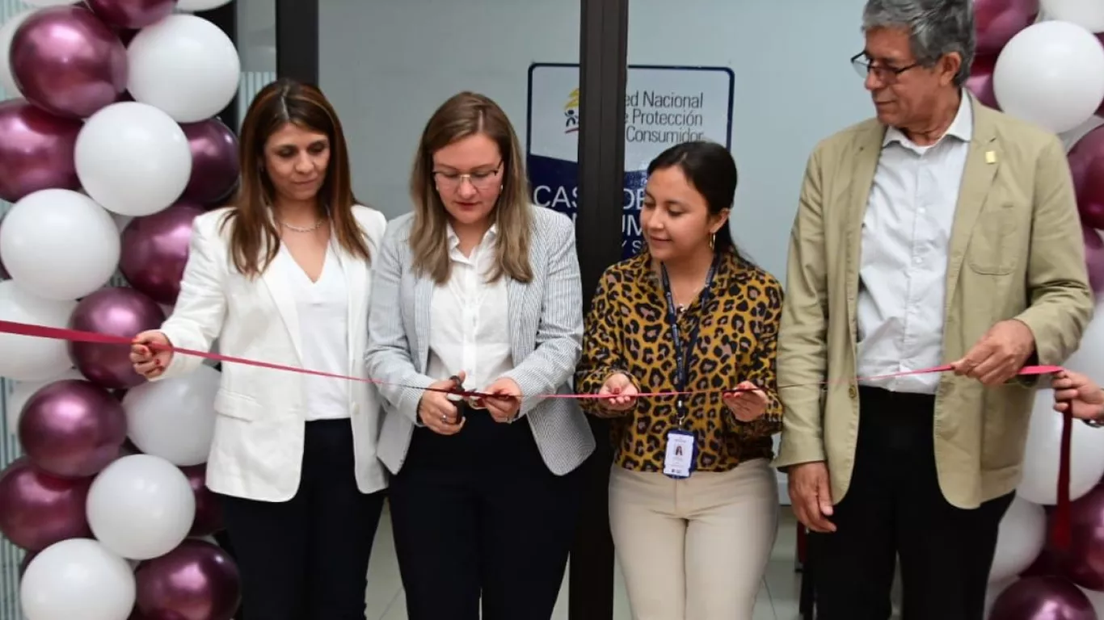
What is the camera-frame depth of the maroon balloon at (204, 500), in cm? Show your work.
Opposite edges: (197, 464), (207, 535)
Actual span across the view ~ 17.0 cm
Span in the image = sqrt((207 - 197)**2 + (535 - 464)**2) = 72 px
Focal length ~ 1020 px
Depth = focal length * actual span / span in the image = 1020 * 17.0 / 72 = 240.8 cm
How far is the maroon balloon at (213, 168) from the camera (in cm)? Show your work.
Opposite edges: (209, 118), (210, 207)
Actual span across the view ~ 21.2 cm
Span in the image = sqrt((210 - 209)**2 + (207 - 118)**2) = 89 px
Depth = focal length * actual span / span in the image = 1020 * 21.2 / 89 = 243.0 cm
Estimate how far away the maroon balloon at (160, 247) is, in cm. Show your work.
Opposite edges: (183, 202), (153, 300)
Actual span across the view ~ 23.5 cm
Span in the image = sqrt((183 - 153)**2 + (300 - 202)**2) = 102 px
Depth = focal length * actual span / span in the image = 1020 * 23.5 / 102 = 235.0 cm
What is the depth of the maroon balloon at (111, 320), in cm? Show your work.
Opposite edges: (117, 287), (117, 389)
Actual span across the view ~ 23.2 cm
Span in the image = 389 - 287 = 102 px
Depth = focal length * actual span / span in the image = 1020 * 23.2 / 102 = 232.0 cm
